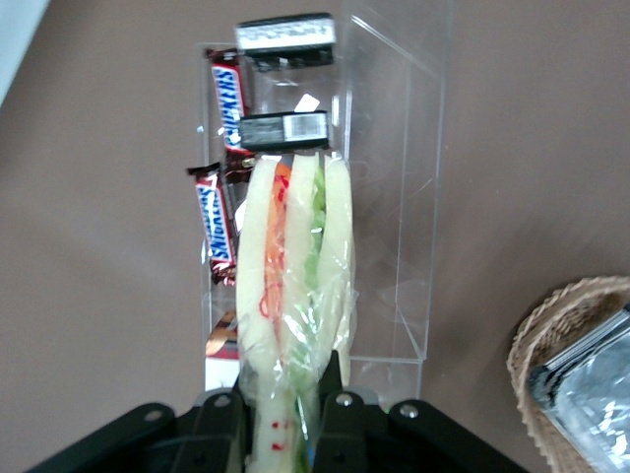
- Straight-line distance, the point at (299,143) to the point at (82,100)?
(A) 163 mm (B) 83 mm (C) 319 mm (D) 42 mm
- (C) 319 mm
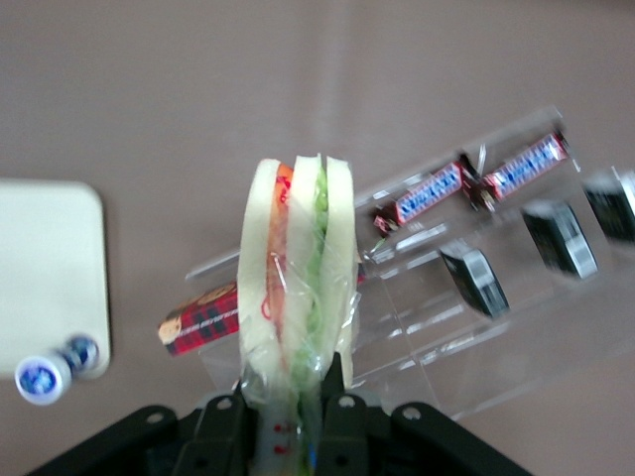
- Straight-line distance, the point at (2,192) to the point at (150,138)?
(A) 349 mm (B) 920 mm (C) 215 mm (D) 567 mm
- (C) 215 mm
